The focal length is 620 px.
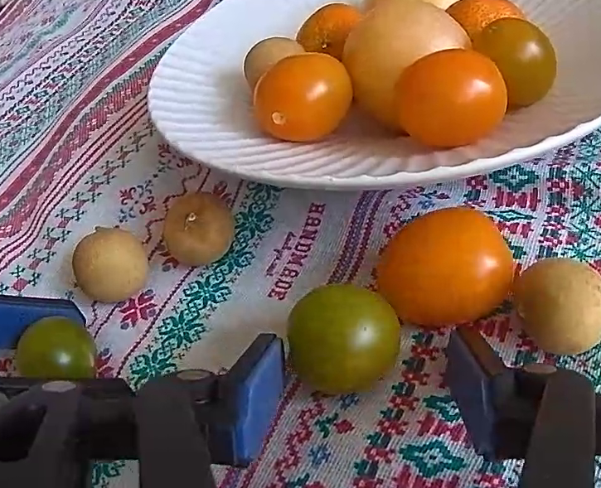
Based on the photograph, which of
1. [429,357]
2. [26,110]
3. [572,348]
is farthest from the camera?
[26,110]

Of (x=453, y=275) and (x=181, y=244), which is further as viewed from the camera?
(x=181, y=244)

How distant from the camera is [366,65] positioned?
8.17 inches

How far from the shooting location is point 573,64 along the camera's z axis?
0.211m

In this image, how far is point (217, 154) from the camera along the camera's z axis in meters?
0.196

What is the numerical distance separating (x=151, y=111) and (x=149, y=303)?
2.78 inches

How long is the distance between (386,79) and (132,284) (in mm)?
113

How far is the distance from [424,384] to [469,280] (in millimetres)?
30

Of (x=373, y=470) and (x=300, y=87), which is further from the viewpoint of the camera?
(x=300, y=87)

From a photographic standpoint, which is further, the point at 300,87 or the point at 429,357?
the point at 300,87

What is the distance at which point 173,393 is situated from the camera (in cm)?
9.4

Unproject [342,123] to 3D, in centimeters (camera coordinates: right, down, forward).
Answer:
(1.5, -4.5, 22.4)

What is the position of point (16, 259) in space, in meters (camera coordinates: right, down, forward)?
(-0.121, 0.008, 0.244)

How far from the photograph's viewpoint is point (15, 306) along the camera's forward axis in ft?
0.622

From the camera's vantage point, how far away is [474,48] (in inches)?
7.90

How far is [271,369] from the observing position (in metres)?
0.124

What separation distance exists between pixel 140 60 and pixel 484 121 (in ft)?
0.786

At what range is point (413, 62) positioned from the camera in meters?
0.190

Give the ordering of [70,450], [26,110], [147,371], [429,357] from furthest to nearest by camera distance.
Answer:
1. [26,110]
2. [147,371]
3. [429,357]
4. [70,450]

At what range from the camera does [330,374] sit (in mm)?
148

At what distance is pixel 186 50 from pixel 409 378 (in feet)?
0.593

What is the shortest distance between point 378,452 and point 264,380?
0.155 ft

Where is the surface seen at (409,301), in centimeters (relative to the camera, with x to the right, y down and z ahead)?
(3.0, 1.6, 16.6)
